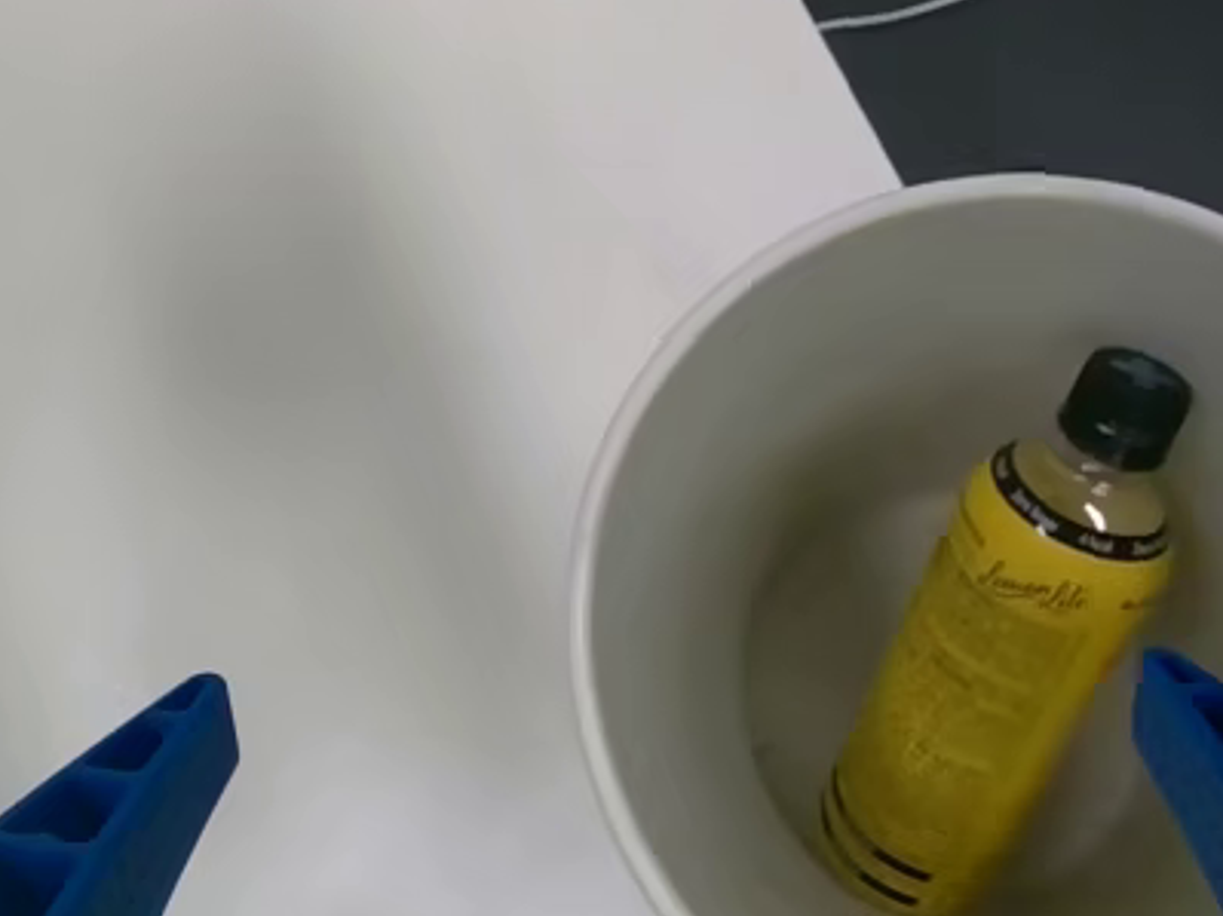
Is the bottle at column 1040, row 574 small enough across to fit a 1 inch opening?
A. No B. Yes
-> A
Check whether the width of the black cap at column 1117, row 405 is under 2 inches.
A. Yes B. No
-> A
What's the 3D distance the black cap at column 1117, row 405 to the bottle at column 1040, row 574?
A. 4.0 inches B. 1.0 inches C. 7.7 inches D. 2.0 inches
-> D
